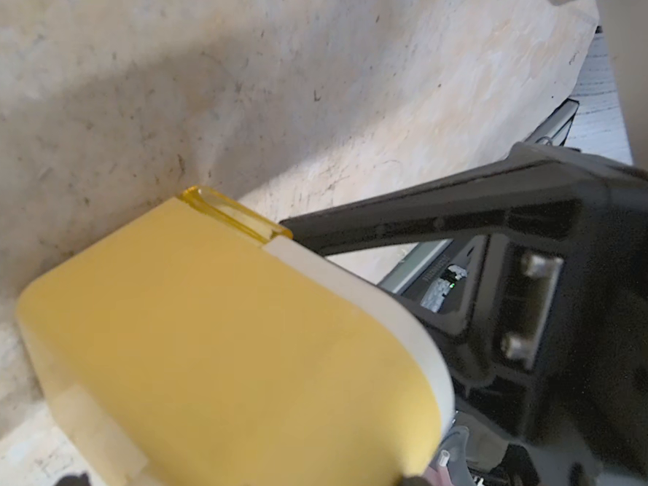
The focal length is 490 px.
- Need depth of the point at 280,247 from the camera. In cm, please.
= 11.1
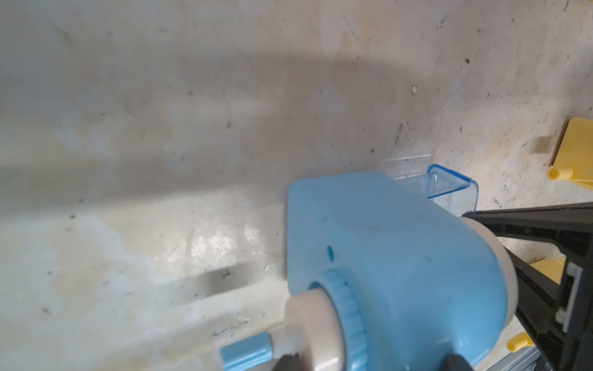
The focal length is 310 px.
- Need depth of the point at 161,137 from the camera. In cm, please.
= 11.4
